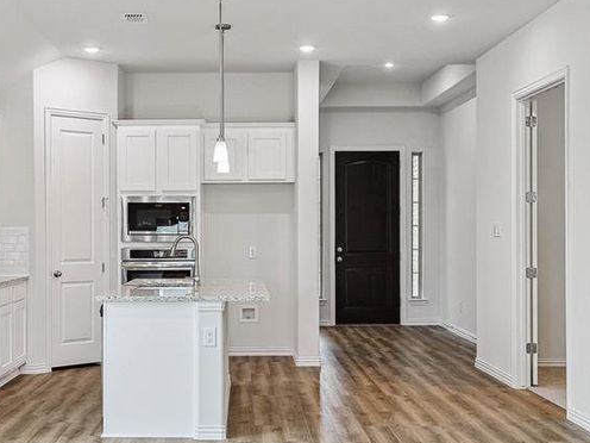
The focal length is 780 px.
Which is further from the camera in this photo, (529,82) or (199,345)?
(529,82)

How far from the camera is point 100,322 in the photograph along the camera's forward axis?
7.35 m

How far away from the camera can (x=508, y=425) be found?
5.29 meters

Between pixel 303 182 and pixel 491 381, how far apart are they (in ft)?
8.03

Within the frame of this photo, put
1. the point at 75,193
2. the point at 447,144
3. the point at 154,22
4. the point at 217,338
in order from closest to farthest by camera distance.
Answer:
the point at 217,338
the point at 154,22
the point at 75,193
the point at 447,144

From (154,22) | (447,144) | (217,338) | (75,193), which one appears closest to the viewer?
(217,338)

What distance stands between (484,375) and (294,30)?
3402mm

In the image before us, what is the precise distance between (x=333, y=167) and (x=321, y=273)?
138 centimetres

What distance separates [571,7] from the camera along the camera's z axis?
18.0 feet

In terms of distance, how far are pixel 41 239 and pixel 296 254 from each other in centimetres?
242

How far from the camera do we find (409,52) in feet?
24.6

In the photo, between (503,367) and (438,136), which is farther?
(438,136)

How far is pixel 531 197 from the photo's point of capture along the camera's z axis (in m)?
6.40

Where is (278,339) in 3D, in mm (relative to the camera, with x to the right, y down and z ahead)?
(-167, 1203, 7962)

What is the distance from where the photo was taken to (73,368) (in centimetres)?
713

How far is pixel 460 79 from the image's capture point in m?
8.25

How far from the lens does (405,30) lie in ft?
21.6

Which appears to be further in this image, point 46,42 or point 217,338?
point 46,42

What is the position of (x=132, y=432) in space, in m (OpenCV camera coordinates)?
(-1.02, 1.33, 4.82)

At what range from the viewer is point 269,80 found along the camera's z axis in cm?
801

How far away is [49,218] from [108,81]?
1.46 metres

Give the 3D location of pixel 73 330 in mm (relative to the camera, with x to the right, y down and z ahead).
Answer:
(-2064, 1014, 7124)

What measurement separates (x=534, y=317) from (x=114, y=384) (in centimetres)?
341
